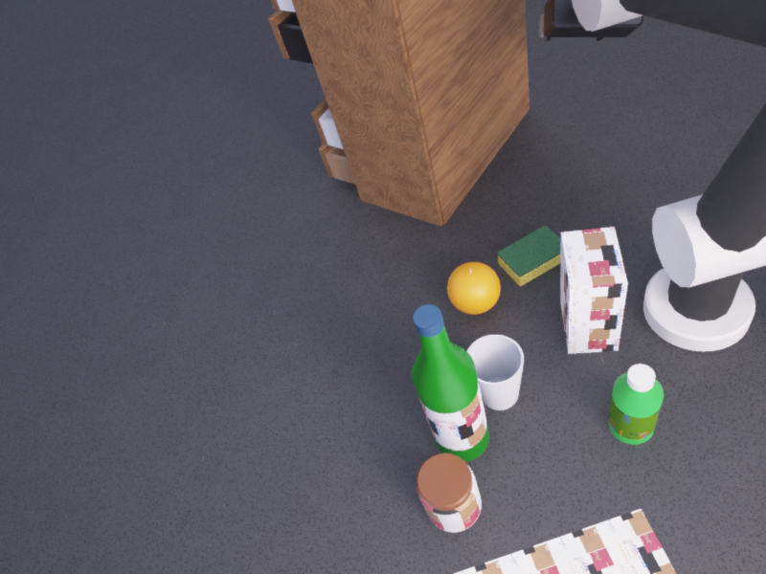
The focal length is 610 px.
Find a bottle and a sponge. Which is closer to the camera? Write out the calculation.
Bottle: at (448, 388), depth ≈ 69.5 cm
Sponge: at (530, 255), depth ≈ 99.8 cm
Depths: 69.5 < 99.8
Answer: bottle
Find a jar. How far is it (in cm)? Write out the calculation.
Location: (448, 492)
Edge pixels: (436, 454), (461, 530)
Apparent span = √((461 - 436)² + (530 - 454)²) = 80 px
True span ≈ 10.4 cm
Depth = focal length · true span / apparent span = 610 · 10.4 / 80 = 79.3 cm
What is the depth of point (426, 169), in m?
1.02
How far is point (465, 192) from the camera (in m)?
1.15
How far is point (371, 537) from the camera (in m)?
0.81
